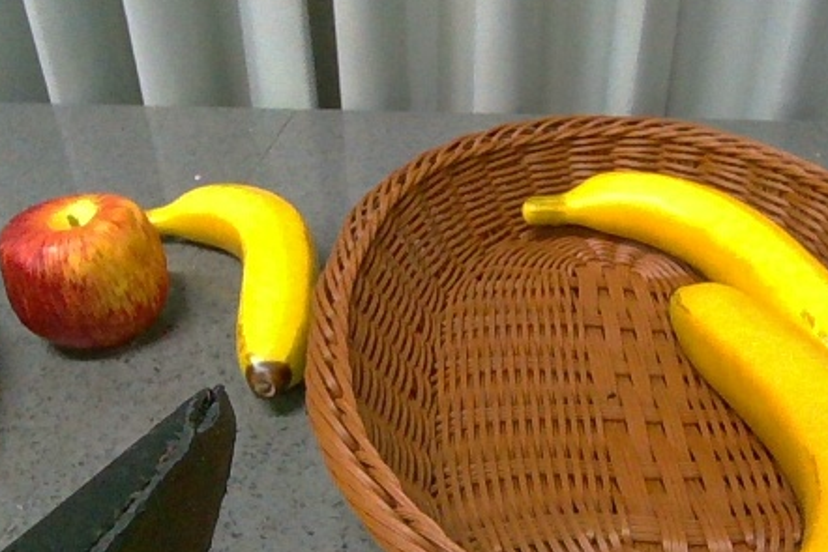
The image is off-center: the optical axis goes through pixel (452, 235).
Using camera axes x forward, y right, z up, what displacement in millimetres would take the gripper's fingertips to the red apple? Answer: (227, -171, 10)
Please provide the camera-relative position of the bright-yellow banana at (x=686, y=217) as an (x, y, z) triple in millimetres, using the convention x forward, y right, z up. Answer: (385, 120, 9)
